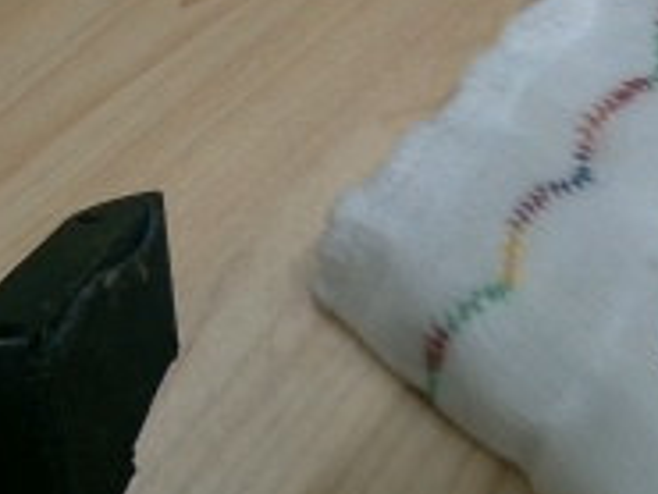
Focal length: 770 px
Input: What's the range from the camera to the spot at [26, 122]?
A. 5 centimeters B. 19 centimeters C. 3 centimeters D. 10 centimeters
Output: B
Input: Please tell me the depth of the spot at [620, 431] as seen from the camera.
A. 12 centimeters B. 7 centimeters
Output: A
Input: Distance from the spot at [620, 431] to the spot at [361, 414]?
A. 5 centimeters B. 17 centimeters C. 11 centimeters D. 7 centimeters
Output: A
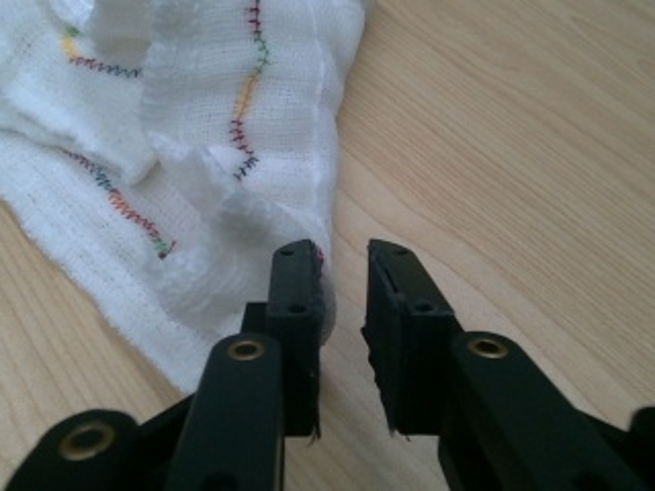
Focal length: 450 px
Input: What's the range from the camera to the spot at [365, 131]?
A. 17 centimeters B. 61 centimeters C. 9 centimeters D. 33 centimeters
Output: A
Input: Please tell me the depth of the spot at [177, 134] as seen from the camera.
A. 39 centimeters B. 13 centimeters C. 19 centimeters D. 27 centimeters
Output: B
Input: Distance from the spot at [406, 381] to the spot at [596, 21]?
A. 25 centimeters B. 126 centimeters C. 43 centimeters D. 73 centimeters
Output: A
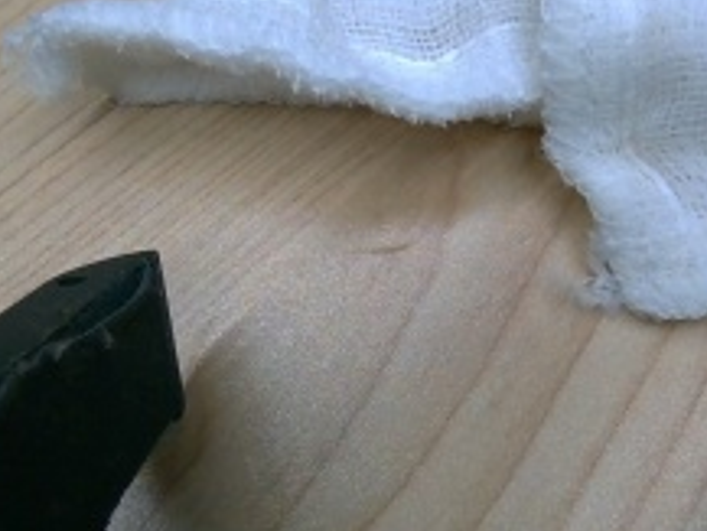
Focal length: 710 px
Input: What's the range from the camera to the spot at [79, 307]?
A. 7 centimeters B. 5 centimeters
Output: A
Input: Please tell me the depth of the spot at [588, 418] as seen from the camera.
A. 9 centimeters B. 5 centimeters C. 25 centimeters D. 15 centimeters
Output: A
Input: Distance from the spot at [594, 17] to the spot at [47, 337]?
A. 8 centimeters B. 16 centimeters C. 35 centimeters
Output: A
